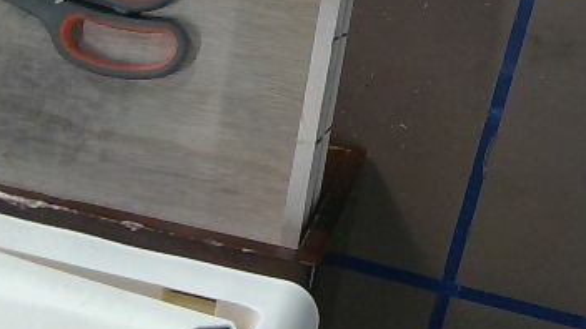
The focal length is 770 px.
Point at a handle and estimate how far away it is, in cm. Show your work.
Location: (110, 44)
Edges: (83, 69), (97, 10)
Apparent size = sqrt((97 - 83)^2 + (69 - 10)^2) = 61 px
Actual size: about 3.2 cm
Distance = focal length * actual size / apparent size = 770 * 3.2 / 61 = 40.4 cm
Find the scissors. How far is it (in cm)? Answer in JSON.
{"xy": [89, 0], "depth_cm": 41.6}
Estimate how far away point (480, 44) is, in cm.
53.8
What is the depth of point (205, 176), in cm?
42.5
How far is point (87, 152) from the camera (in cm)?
42.6
